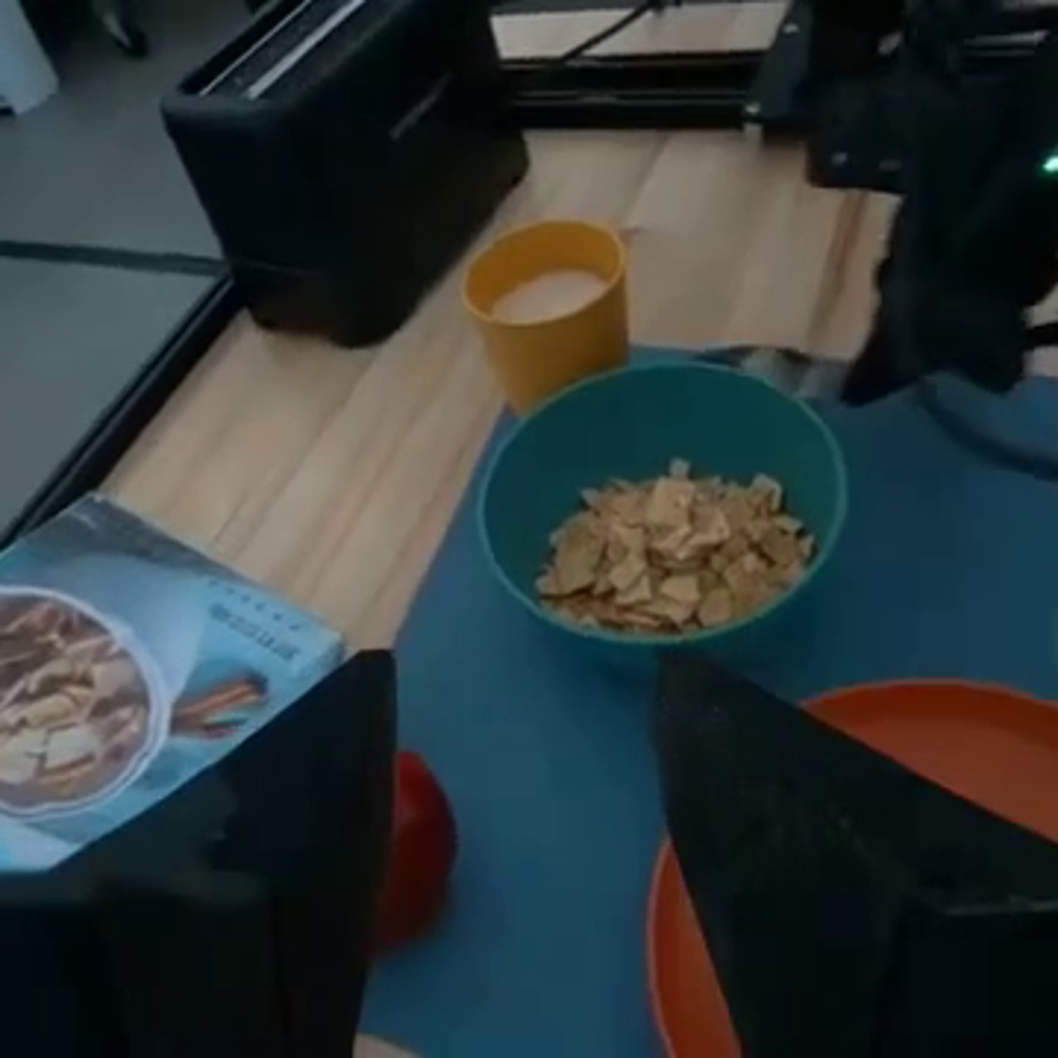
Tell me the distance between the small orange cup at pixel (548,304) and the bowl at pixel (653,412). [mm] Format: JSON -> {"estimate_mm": 76}
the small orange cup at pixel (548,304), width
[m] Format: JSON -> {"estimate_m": 0.078}
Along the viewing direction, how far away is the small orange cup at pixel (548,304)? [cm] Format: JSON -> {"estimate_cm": 47.6}
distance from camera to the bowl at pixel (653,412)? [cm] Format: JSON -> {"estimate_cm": 46.2}
